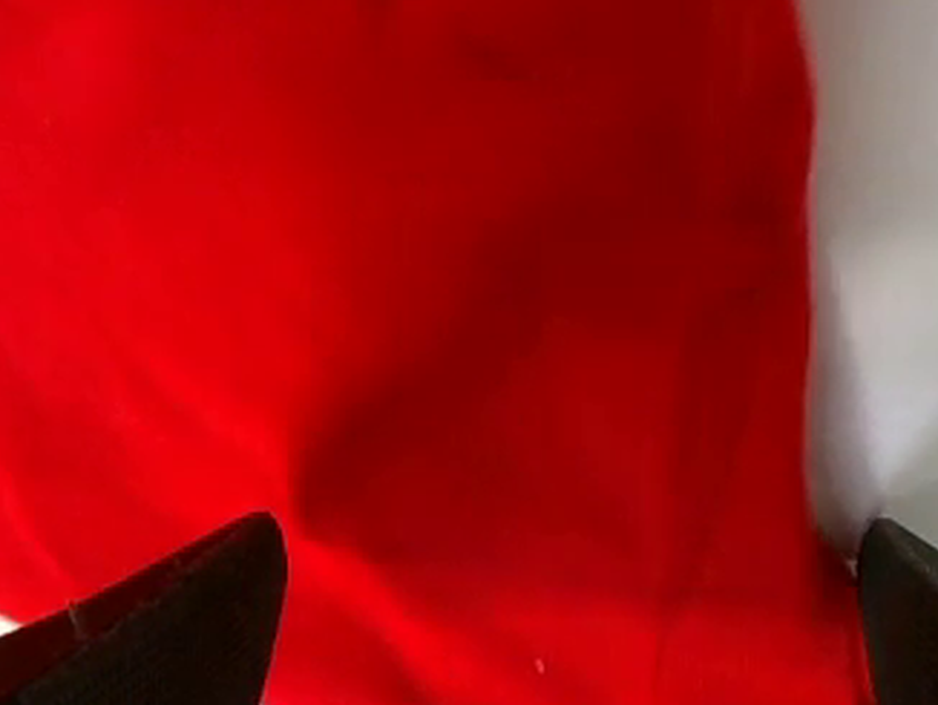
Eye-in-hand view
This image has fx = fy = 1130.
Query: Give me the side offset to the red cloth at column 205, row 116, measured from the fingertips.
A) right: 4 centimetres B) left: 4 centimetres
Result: B
